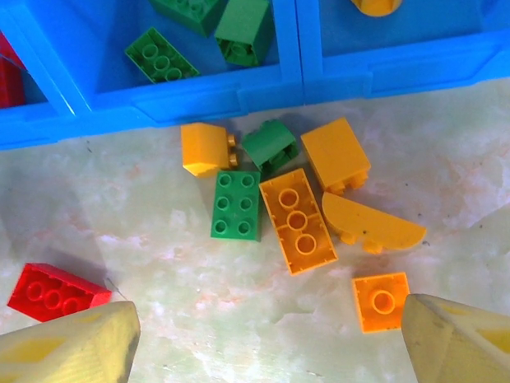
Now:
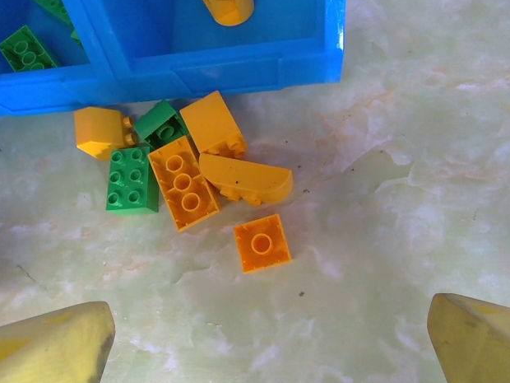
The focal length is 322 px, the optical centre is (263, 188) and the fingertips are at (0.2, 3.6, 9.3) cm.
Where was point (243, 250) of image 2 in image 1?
[362, 307]
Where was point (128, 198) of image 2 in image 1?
[237, 229]
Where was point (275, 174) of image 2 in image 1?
[409, 230]
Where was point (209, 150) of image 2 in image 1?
[331, 187]
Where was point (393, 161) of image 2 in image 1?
out of view
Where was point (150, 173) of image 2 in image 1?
[261, 204]
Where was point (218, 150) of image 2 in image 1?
[342, 189]
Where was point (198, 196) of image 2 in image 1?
[314, 239]
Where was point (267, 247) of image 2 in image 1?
[390, 307]
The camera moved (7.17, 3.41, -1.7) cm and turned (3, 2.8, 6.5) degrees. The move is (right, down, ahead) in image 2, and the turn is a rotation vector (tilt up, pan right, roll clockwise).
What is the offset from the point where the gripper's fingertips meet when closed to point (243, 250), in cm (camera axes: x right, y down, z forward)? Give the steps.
Match in image 1: (362, 307)
Lens distortion: small
Without the rotation = (362, 307) rotated by (-3, -2.8, -6.5) degrees = (361, 313)
Shift in x = 361 - 243 = 118 px
Pixels from centre = 361 - 263 = 98 px
Depth = (focal length × move right - pixels from centre × move ahead) / shift = (322 × 7.17 - 98 × (-1.7)) / 118 = (2308.74 - (-166.6)) / 118 = 2475.34 / 118 = 21.0 cm
Right of the camera = (x - centre x) × depth / focal length = (243 - 263) × 21.0 / 322 = -1.3 cm
Down from the camera = (y - centre y) × depth / focal length = (250 - 188) × 21.0 / 322 = 4.0 cm
Offset = (right, down, depth) - fingertips = (-1.3, 4.0, 21.0) - (0.2, 3.6, 9.3) = (-1.5, 0.4, 11.7) cm
Between the fingers? no
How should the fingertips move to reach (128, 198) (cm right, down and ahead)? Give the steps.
Match in image 1: (237, 229)
Lens distortion: small
Without the rotation = (237, 229) rotated by (-3, -2.8, -6.5) degrees = (227, 250)
Shift in x = 227 - 128 = 99 px
Pixels from centre = 227 - 263 = -36 px
Depth = (focal length × move right - pixels from centre × move ahead) / shift = (322 × 7.17 - (-36) × (-1.7)) / 99 = (2308.74 - 61.2) / 99 = 2247.54 / 99 = 22.7 cm
Right of the camera = (x - centre x) × depth / focal length = (128 - 263) × 22.7 / 322 = -9.5 cm
Down from the camera = (y - centre y) × depth / focal length = (198 - 188) × 22.7 / 322 = 0.7 cm
Offset = (right, down, depth) - fingertips = (-9.5, 0.7, 22.7) - (0.2, 3.6, 9.3) = (-9.7, -2.9, 13.4) cm
Between the fingers? no
